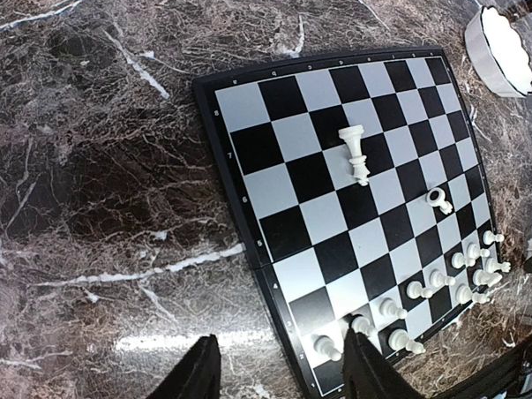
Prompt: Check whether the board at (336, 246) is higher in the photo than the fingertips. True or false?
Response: True.

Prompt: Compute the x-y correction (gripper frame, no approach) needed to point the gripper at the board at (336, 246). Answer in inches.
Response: To line the gripper up with the board at (336, 246) in its own frame, it should move 1.7 inches to the right and 1.7 inches down.

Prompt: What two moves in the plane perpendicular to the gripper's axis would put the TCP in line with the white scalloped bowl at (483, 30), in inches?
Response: It's 10.2 inches to the right and 6.1 inches up.

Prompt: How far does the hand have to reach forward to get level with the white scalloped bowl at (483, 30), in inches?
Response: Estimated 11.0 inches.

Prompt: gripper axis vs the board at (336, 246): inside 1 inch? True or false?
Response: false

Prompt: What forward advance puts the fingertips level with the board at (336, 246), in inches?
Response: 4.9 inches from the fingertips.

